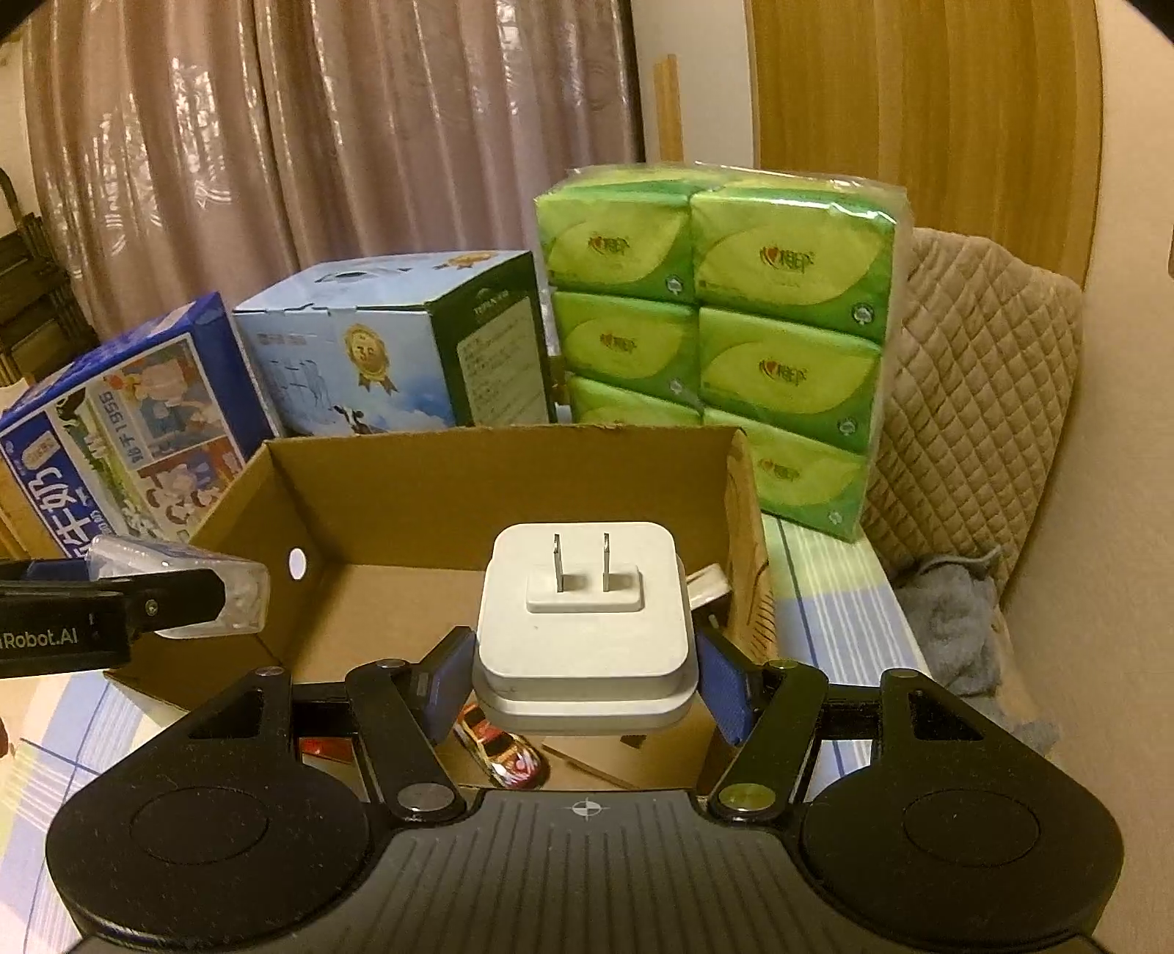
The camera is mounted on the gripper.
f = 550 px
Versus the white plug adapter at <585, 627>, is the brown cardboard box at <393, 521> closer or farther in camera depth? -> farther
The brown cardboard box at <393, 521> is fixed in place; which horizontal direction should the white plug adapter at <585, 627> be shifted to reach it? -> left
The white plug adapter at <585, 627> wider than 7.5cm? Write 1 for yes and 0 for no. -> 0
